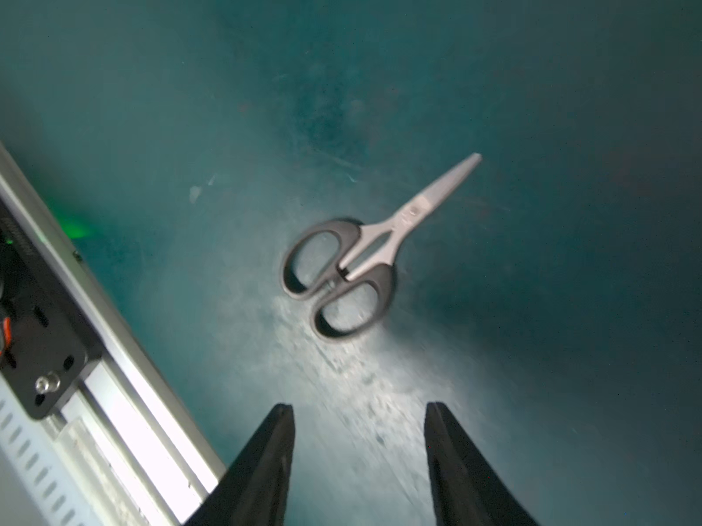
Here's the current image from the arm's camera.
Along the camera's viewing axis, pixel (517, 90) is 14.5 cm out.
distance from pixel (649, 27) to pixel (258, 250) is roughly 21.2 cm
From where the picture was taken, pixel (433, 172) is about 15.2 cm away.
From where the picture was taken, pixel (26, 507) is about 19.5 cm away.
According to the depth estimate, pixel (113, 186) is 18.6 cm from the camera.
